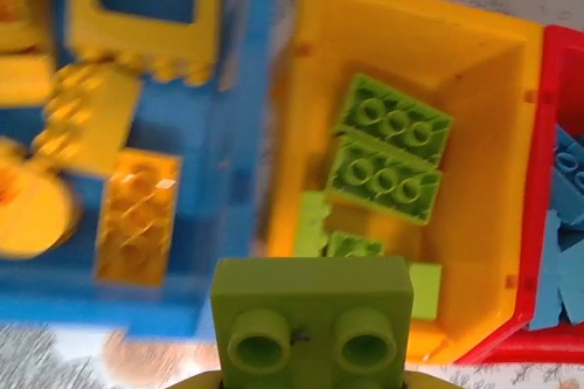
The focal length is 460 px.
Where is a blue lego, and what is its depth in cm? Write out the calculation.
Position in the image: (582, 255)
Edges: (580, 231), (580, 321)
Apparent span = 321 - 231 = 90 px
Real span ≈ 5.6 cm
Distance = focal length · real span / apparent span = 460 · 5.6 / 90 = 28.6 cm
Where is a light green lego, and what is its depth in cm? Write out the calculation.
Position in the image: (312, 331)
Edges: (224, 383), (402, 383)
Apparent span = 402 - 224 = 178 px
Real span ≈ 3.1 cm
Distance = focal length · real span / apparent span = 460 · 3.1 / 178 = 8.0 cm
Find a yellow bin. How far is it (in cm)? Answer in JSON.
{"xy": [467, 60], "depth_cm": 23.5}
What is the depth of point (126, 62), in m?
0.208
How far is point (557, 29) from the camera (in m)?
0.213
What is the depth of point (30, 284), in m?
0.200
